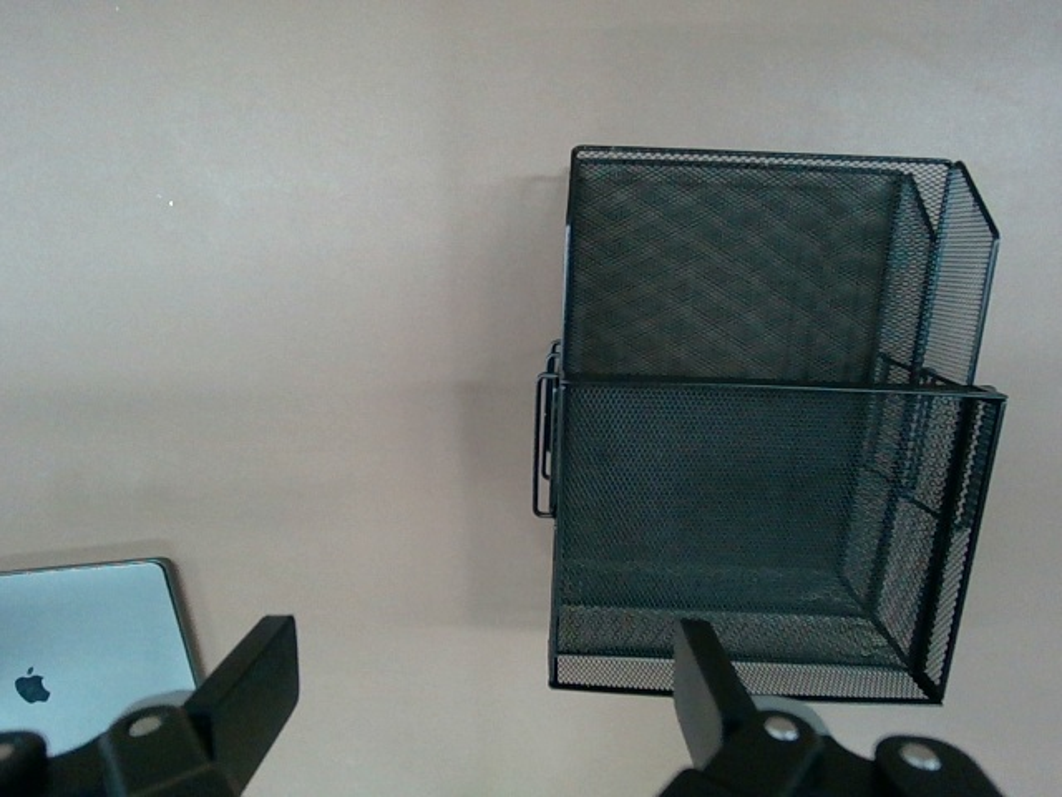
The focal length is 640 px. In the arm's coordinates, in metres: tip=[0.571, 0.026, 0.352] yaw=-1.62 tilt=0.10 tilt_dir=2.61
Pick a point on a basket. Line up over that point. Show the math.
Basket: pixel (769, 432)
Going straight down, the gripper lands at: (533, 406)
Gap right in the picture ≈ 0.183 m
Gap up in the picture ≈ -0.038 m
Picture right, in the arm's axes = (cos(yaw), sin(yaw)) = (cos(-1.62), sin(-1.62)) = (-0.049, -0.999)
Picture up, in the arm's axes = (-sin(yaw), cos(yaw)) = (0.999, -0.049)
Move = gap right · picture right + gap up · picture up = 0.183 · (-0.049, -0.999) + (-0.038) · (0.999, -0.049) = (-0.047, -0.181) m
Target = tip + move = (0.571, 0.026) + (-0.047, -0.181) = (0.524, -0.155) m
Distance to move = √((-0.047)² + (-0.181)²) = 0.187 m
Lined up before moving (within 0.02 m)? 0.187 ≥ 0.02, so no
